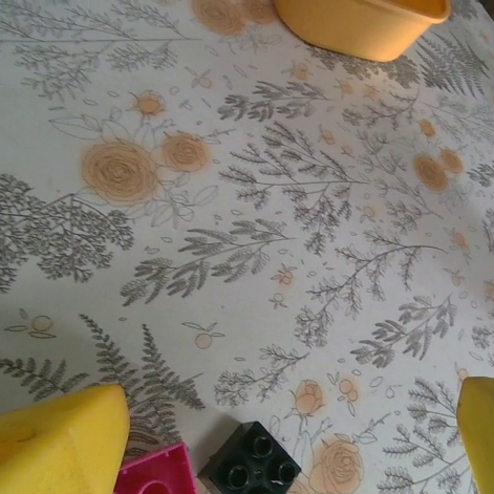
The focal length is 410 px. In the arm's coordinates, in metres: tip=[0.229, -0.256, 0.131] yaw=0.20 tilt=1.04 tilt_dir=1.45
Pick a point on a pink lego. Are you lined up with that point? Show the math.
Pink lego: pixel (158, 477)
Where the gripper would land, going straight down: (172, 440)
Gap right in the image ≈ -0.009 m
Gap up in the image ≈ -0.014 m
Image right, in the arm's axes = (cos(yaw), sin(yaw)) = (cos(0.20), sin(0.20)) = (0.980, 0.199)
Image up, in the arm's axes = (-sin(yaw), cos(yaw)) = (-0.199, 0.980)
Move = gap right · image right + gap up · image up = -0.009 · (0.980, 0.199) + (-0.014) · (-0.199, 0.980) = (-0.006, -0.016) m
Target = tip + move = (0.229, -0.256) + (-0.006, -0.016) = (0.223, -0.272) m
Length of the move = √((-0.006)² + (-0.016)²) = 0.017 m
Lined up (within 0.02 m)? 0.017 < 0.02, so yes
